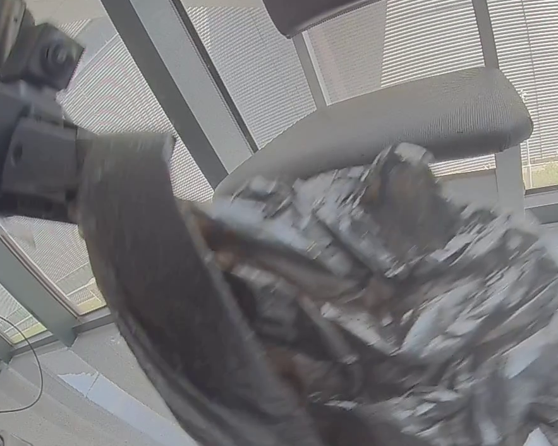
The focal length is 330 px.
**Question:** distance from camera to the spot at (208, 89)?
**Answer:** approx. 83.1 centimeters

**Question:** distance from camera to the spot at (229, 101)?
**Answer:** approx. 88.0 centimeters

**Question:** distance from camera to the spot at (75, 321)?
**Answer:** approx. 166.2 centimeters

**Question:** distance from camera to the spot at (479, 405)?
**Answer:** approx. 12.5 centimeters

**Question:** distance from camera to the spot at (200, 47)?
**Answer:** approx. 83.1 centimeters

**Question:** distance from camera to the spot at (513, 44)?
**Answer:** approx. 60.0 centimeters

